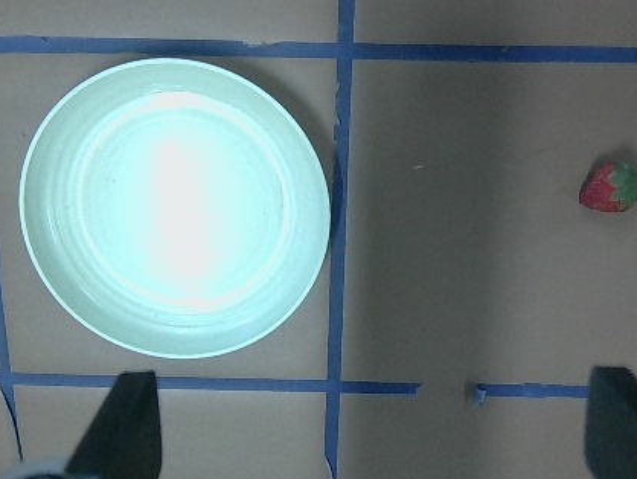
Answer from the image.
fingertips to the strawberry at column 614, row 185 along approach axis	29 centimetres.
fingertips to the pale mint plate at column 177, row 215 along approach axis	31 centimetres.
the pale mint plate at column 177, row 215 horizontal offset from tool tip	Left: 11 centimetres.
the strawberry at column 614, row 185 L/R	Right.
